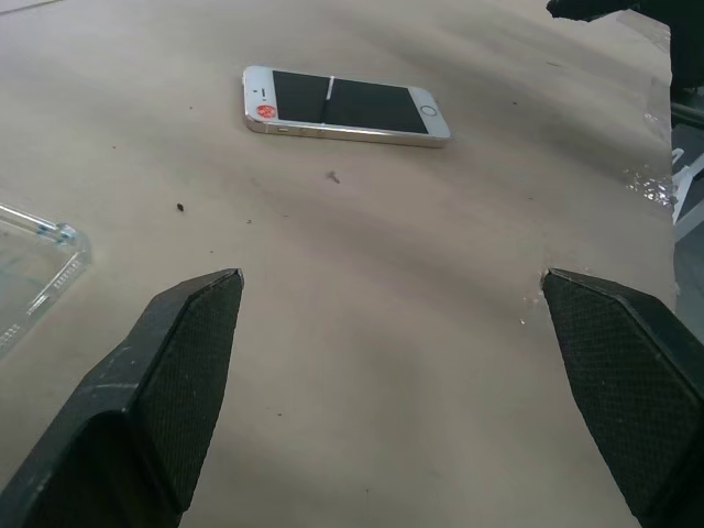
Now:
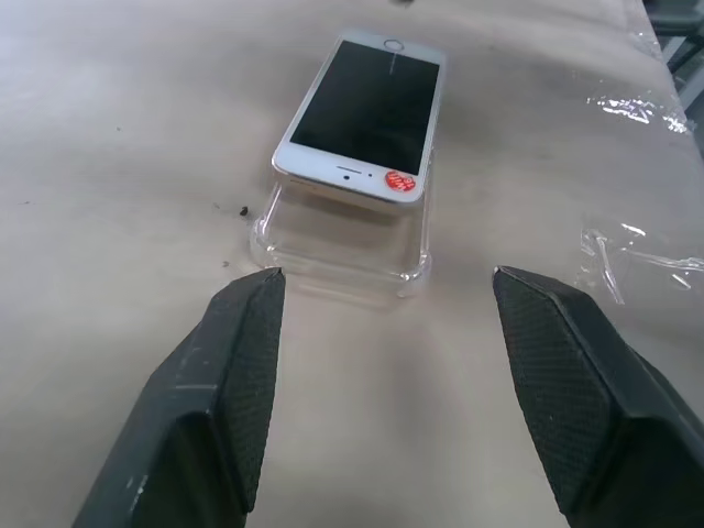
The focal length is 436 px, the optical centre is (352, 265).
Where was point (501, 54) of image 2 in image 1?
[523, 109]
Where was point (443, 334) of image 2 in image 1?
[407, 306]
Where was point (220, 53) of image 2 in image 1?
[287, 63]
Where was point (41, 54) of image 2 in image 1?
[150, 38]
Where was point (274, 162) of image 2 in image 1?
moved
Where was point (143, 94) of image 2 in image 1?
[220, 83]
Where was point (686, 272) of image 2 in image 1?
hidden
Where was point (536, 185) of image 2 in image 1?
[518, 218]
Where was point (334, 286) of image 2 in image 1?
[333, 253]
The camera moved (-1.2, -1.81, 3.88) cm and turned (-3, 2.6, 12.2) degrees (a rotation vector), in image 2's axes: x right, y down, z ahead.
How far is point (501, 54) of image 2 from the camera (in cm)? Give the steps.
Same point in image 1: (523, 109)
Lens distortion: small
Without the rotation = (523, 109) rotated by (3, -2.6, -12.2) degrees = (465, 54)
Shift in x = 465 - 501 = -36 px
Pixels from centre = 465 - 352 = 113 px
Depth = (focal length * move right - pixels from centre * move ahead) / shift = (436 * (-1.2) - 113 * 3.88) / (-36) = (-523.2 - 438.44) / (-36) = -961.64 / (-36) = 26.7 cm
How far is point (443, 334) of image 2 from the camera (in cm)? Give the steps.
Same point in image 1: (407, 306)
Lens distortion: small
Without the rotation = (407, 306) rotated by (3, -2.6, -12.2) degrees = (392, 273)
Shift in y = 273 - 334 = -61 px
Pixels from centre = 273 - 265 = 8 px
Depth = (focal length * move down - pixels from centre * move ahead) / shift = (436 * (-1.81) - 8 * 3.88) / (-61) = (-789.16 - 31.04) / (-61) = -820.2 / (-61) = 13.4 cm
